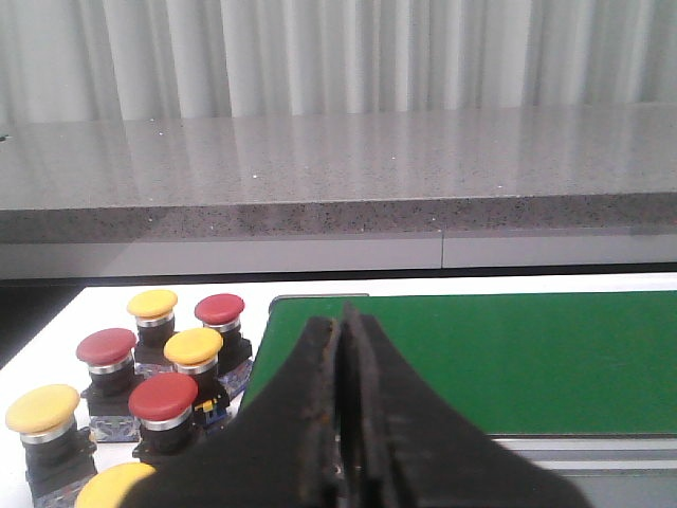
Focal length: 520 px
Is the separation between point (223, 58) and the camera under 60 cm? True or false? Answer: false
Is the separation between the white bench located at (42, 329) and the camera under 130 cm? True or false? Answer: true
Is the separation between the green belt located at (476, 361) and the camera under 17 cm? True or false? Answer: false
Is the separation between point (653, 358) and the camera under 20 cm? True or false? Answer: false
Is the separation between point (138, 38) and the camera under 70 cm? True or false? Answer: false
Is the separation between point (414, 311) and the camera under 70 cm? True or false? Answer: true
